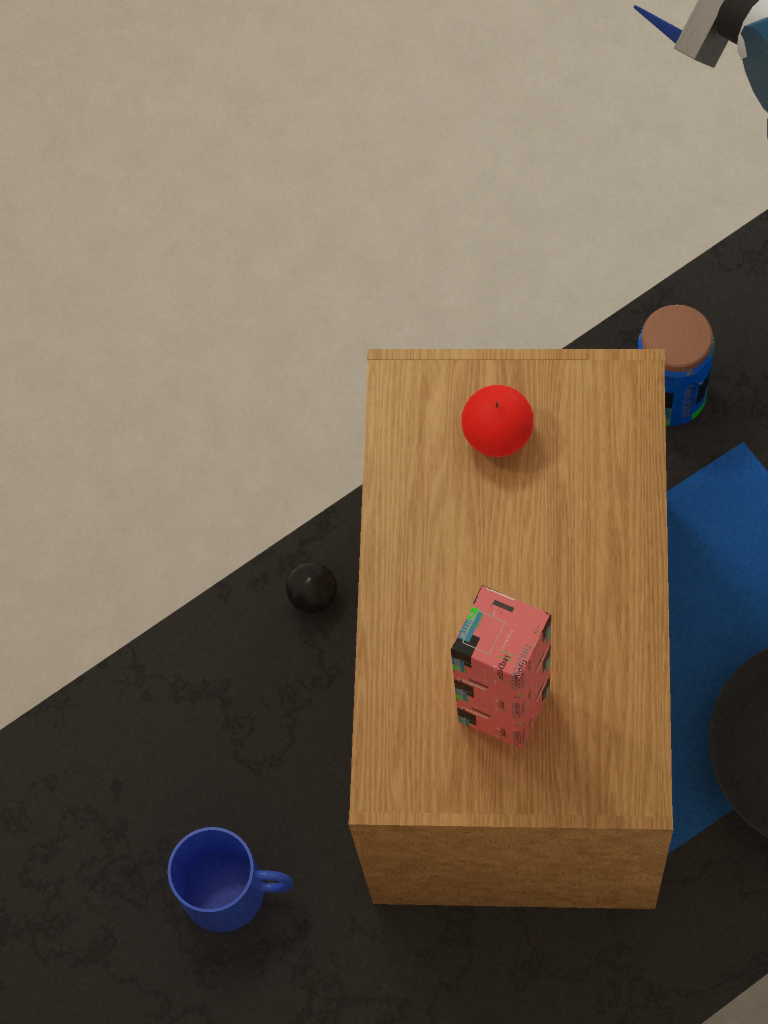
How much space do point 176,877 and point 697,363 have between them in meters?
0.780

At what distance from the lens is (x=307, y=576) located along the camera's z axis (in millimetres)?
2408

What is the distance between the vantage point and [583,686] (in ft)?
6.739

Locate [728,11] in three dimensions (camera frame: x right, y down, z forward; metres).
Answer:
(0.381, -0.554, 2.433)

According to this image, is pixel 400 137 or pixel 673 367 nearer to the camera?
pixel 673 367

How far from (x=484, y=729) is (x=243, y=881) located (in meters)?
0.433

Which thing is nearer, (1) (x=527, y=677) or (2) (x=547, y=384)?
(1) (x=527, y=677)

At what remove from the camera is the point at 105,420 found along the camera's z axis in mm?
3493

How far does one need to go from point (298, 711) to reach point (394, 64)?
1.634 metres

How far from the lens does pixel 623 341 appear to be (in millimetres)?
2557

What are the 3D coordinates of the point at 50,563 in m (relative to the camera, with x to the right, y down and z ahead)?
(-0.516, 0.080, 3.404)

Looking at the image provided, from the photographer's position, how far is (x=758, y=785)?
2340 millimetres

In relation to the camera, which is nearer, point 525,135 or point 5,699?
point 5,699

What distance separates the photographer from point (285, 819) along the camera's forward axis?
2.363 m

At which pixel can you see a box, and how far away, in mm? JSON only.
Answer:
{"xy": [502, 666], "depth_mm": 1849}

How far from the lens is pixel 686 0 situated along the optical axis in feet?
12.231

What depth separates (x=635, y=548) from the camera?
2.104 metres

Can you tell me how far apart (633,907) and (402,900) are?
0.241m
